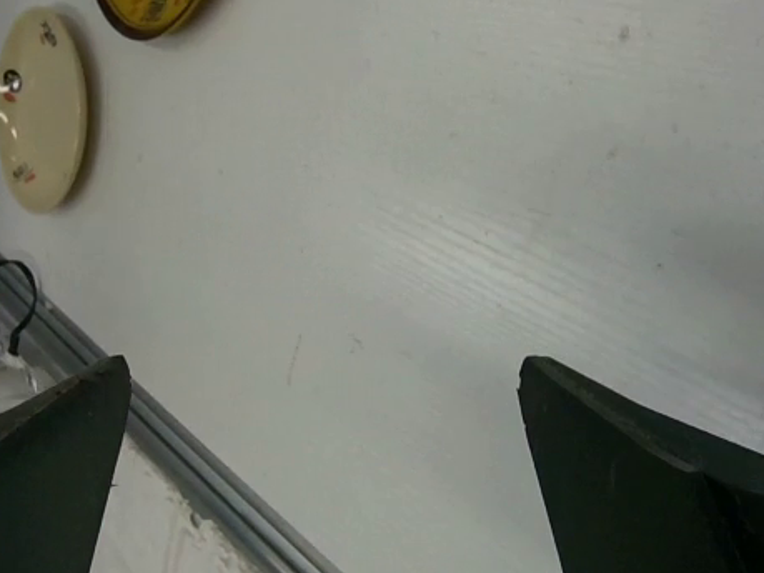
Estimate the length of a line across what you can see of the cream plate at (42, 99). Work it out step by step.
Physical span ≈ 14.8 cm
Edge pixels: (41, 9), (41, 212)
Apparent span = 212 - 9 = 203 px
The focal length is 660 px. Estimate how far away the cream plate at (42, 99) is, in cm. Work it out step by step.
Depth = focal length × physical span / apparent span = 660 × 14.8 / 203 = 48.1 cm
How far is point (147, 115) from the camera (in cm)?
40.8
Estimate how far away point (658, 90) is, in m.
0.21
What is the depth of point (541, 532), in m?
0.25
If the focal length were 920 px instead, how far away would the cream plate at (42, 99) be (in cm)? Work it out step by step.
Depth = focal length × physical span / apparent span = 920 × 14.8 / 203 = 67.1 cm
